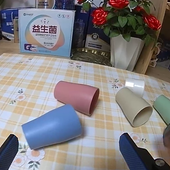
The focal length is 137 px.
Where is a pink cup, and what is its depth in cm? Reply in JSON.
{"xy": [75, 96], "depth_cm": 32.3}
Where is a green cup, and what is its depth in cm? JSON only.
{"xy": [169, 109], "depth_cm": 32.7}
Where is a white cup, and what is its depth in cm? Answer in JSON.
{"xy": [135, 85], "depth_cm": 40.1}
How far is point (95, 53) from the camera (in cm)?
74.8
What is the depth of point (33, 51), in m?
0.670
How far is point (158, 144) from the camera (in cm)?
28.9
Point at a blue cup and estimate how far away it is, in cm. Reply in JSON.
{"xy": [52, 126], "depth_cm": 24.2}
